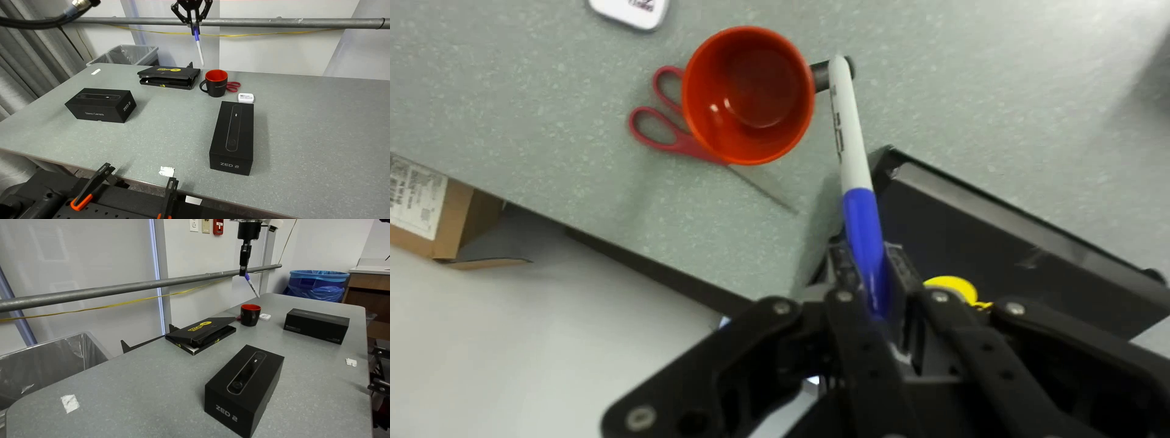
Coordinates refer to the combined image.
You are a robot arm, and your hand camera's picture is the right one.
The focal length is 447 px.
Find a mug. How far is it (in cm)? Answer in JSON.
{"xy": [702, 85], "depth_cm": 32.3}
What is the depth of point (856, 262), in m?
0.160
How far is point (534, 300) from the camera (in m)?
0.713
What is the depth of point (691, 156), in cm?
40.1
